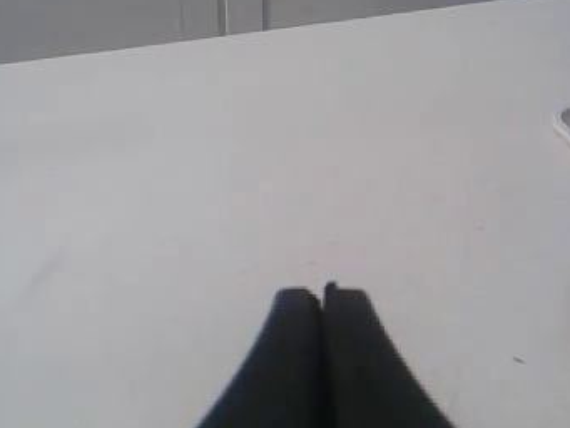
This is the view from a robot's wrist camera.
**What distance separates the spot at pixel <169, 388> from the spot at pixel <116, 316> (m)?**
~0.062 metres

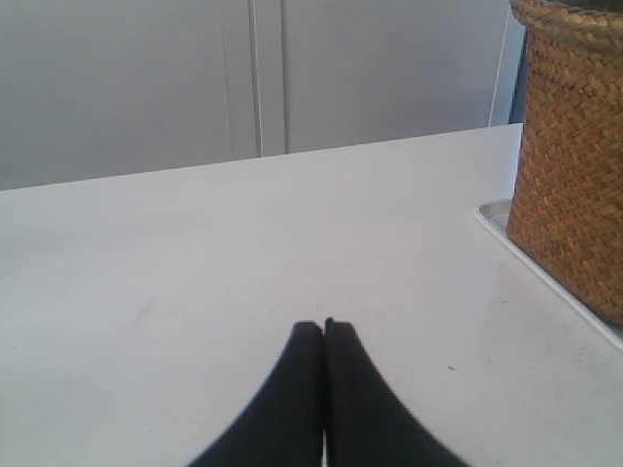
**What distance separates the spot at pixel <112, 222> from the spot at pixel <47, 412> (m)?**
~0.276 metres

